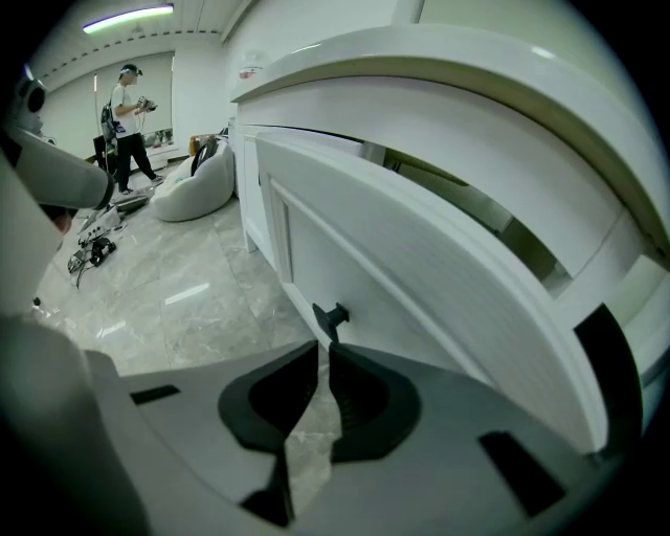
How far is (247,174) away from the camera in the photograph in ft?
1.709

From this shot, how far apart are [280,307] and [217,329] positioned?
0.285 meters

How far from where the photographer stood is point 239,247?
88.3 cm

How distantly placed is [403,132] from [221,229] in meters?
1.192

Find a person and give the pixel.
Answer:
(129, 115)

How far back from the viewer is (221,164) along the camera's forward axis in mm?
921

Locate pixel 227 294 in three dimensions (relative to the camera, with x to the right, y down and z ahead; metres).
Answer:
(-0.476, 0.121, 0.663)

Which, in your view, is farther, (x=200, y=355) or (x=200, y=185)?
(x=200, y=185)

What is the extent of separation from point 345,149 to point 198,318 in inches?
31.22

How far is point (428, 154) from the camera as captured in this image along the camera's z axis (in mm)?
125

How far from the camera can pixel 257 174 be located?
1.492 ft

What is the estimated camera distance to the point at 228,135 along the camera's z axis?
38.48 inches

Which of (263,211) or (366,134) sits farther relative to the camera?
(263,211)

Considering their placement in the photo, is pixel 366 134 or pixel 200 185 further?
pixel 200 185

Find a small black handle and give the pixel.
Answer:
[332, 317]

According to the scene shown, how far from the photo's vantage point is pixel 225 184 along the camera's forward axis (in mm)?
1067

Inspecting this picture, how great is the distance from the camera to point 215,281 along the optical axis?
697 millimetres

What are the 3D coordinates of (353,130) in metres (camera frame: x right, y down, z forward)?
(0.032, -0.187, 0.172)

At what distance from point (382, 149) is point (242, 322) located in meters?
0.717
